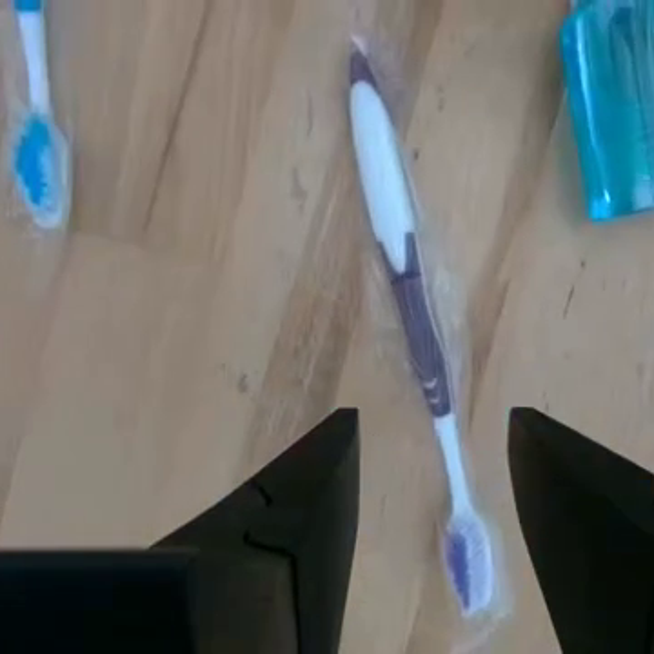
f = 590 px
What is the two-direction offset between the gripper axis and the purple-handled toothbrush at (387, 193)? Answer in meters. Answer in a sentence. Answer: To center the purple-handled toothbrush at (387, 193) on the tool axis, the gripper moves 0.007 meters left and 0.030 meters up.
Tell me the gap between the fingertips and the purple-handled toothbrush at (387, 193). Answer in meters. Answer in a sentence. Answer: The gap between the jaw tips and the purple-handled toothbrush is about 0.101 meters.
